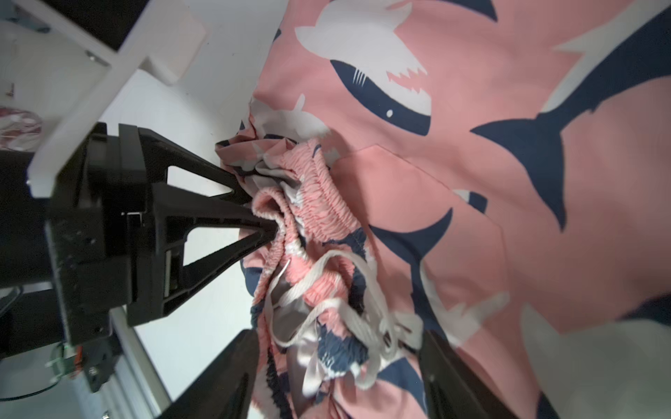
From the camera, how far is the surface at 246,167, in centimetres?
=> Around 17.4 centimetres.
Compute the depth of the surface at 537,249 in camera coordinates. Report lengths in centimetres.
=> It's about 11.9 centimetres away.
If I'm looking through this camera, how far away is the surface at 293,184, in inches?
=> It's about 6.1 inches away.
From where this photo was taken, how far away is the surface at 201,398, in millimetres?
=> 60 millimetres, roughly.
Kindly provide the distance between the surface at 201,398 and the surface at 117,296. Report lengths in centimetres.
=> It's about 8.3 centimetres.
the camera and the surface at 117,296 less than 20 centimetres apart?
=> yes
